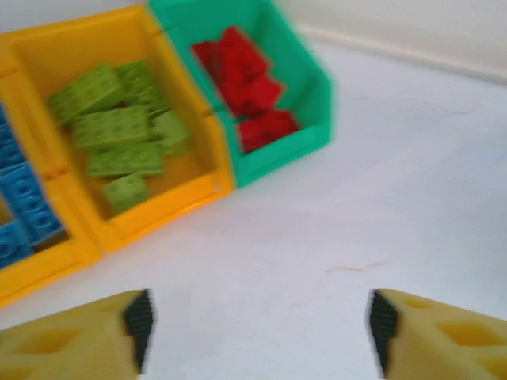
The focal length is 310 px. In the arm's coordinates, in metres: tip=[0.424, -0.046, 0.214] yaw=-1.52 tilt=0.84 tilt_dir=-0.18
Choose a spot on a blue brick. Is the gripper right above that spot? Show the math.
Blue brick: at (14, 245)
Going straight down, the gripper lands at: (203, 307)
Gap right in the picture ≈ -0.149 m
Gap up in the picture ≈ 0.045 m
Picture right, in the arm's axes = (cos(yaw), sin(yaw)) = (cos(-1.52), sin(-1.52)) = (0.051, -0.999)
Picture up, in the arm's axes = (-sin(yaw), cos(yaw)) = (0.999, 0.051)
Move = gap right × picture right + gap up × picture up = -0.149 × (0.051, -0.999) + 0.045 × (0.999, 0.051) = (0.037, 0.151) m
New position = tip + move = (0.424, -0.046) + (0.037, 0.151) = (0.461, 0.105) m
Distance to move = √(0.037² + 0.151²) = 0.155 m
Lined up (within 0.02 m)? 0.155 ≥ 0.02, so no
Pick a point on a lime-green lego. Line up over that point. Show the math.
Lime-green lego: at (141, 157)
Going straight down, the gripper lands at: (203, 307)
Gap right in the picture ≈ -0.066 m
Gap up in the picture ≈ 0.129 m
Picture right, in the arm's axes = (cos(yaw), sin(yaw)) = (cos(-1.52), sin(-1.52)) = (0.051, -0.999)
Picture up, in the arm's axes = (-sin(yaw), cos(yaw)) = (0.999, 0.051)
Move = gap right × picture right + gap up × picture up = -0.066 × (0.051, -0.999) + 0.129 × (0.999, 0.051) = (0.126, 0.073) m
New position = tip + move = (0.424, -0.046) + (0.126, 0.073) = (0.550, 0.027) m
Distance to move = √(0.126² + 0.073²) = 0.146 m
Lined up to begin with (within 0.02 m)? 0.146 ≥ 0.02, so no
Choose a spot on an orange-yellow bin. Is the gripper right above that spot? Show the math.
Orange-yellow bin: at (44, 55)
Going straight down, the gripper lands at: (203, 307)
Gap right in the picture ≈ -0.144 m
Gap up in the picture ≈ 0.193 m
Picture right, in the arm's axes = (cos(yaw), sin(yaw)) = (cos(-1.52), sin(-1.52)) = (0.051, -0.999)
Picture up, in the arm's axes = (-sin(yaw), cos(yaw)) = (0.999, 0.051)
Move = gap right × picture right + gap up × picture up = -0.144 × (0.051, -0.999) + 0.193 × (0.999, 0.051) = (0.185, 0.154) m
New position = tip + move = (0.424, -0.046) + (0.185, 0.154) = (0.609, 0.108) m
Distance to move = √(0.185² + 0.154²) = 0.241 m
Lined up (within 0.02 m)? 0.241 ≥ 0.02, so no
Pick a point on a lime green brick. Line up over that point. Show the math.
Lime green brick: at (120, 126)
Going straight down, the gripper lands at: (203, 307)
Gap right in the picture ≈ -0.083 m
Gap up in the picture ≈ 0.150 m
Picture right, in the arm's axes = (cos(yaw), sin(yaw)) = (cos(-1.52), sin(-1.52)) = (0.051, -0.999)
Picture up, in the arm's axes = (-sin(yaw), cos(yaw)) = (0.999, 0.051)
Move = gap right × picture right + gap up × picture up = -0.083 × (0.051, -0.999) + 0.150 × (0.999, 0.051) = (0.146, 0.091) m
New position = tip + move = (0.424, -0.046) + (0.146, 0.091) = (0.570, 0.045) m
Distance to move = √(0.146² + 0.091²) = 0.172 m
Lined up to begin with (within 0.02 m)? 0.172 ≥ 0.02, so no
